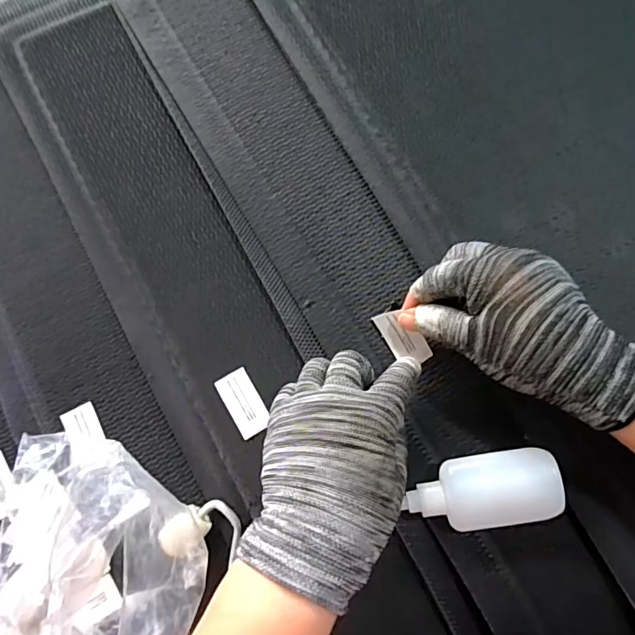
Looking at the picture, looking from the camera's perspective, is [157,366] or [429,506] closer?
[429,506]

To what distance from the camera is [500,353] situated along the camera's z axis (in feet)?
0.932

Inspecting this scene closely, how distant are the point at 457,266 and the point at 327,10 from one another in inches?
10.09

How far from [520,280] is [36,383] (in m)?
0.370

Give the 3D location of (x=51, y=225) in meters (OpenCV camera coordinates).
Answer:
(-0.226, -0.078, 0.413)

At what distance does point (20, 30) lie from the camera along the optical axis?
1.430 ft

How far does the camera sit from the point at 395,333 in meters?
0.361

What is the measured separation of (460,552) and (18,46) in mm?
552

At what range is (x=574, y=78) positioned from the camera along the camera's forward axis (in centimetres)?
38.7

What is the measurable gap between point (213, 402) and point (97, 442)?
0.098 metres

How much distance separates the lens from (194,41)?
418mm

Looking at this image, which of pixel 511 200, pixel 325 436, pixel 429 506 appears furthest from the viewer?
pixel 511 200

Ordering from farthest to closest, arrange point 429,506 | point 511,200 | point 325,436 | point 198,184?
1. point 198,184
2. point 511,200
3. point 429,506
4. point 325,436

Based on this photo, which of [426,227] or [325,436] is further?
[426,227]

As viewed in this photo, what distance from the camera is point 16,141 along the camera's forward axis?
1.387ft

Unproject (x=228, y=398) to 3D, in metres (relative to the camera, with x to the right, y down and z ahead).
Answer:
(-0.069, 0.063, 0.374)

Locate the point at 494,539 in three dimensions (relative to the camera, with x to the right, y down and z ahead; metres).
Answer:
(0.121, 0.152, 0.331)

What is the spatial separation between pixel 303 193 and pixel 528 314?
0.202 m

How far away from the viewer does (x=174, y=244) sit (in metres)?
0.401

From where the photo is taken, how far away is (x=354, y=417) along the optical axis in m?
0.268

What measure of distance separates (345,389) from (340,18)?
1.019ft

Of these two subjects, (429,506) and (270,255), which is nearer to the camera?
(429,506)

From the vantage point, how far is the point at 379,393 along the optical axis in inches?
11.23
